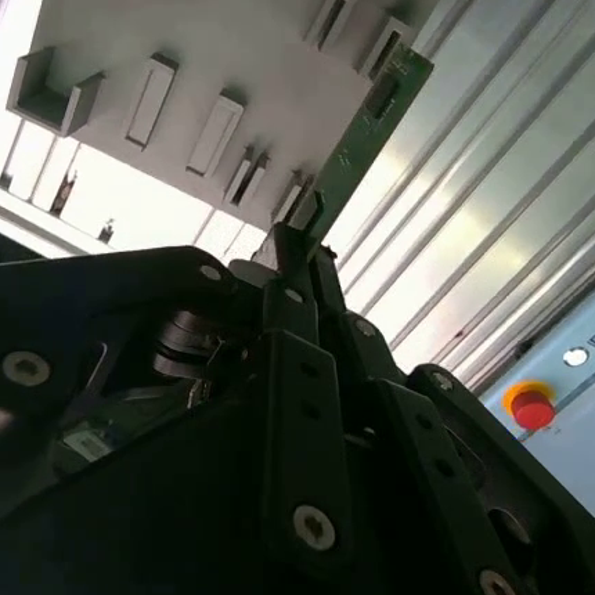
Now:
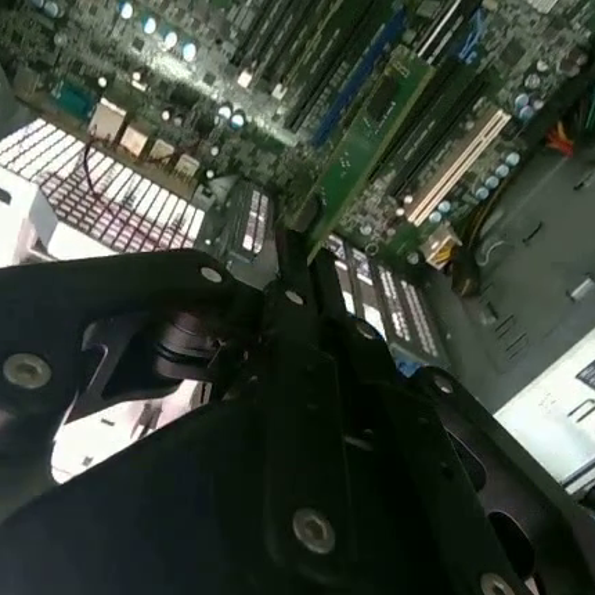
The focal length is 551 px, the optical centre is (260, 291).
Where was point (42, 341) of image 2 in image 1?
on the gripper
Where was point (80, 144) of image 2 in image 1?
out of view
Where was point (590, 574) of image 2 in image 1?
on the gripper
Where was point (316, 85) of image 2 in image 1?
out of view
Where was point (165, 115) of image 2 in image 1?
out of view
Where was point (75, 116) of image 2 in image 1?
out of view
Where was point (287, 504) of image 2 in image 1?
on the gripper
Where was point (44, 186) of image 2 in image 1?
out of view
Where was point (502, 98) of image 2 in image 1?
out of view
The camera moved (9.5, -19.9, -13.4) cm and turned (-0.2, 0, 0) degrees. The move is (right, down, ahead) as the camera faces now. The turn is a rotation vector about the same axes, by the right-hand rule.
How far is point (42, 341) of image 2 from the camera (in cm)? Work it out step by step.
Same point in image 1: it moves with the camera, so can't triangulate
Depth ≈ 8.0 cm
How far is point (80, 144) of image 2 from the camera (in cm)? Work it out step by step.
Same point in image 1: out of view, so can't triangulate
Depth ≈ 32.1 cm
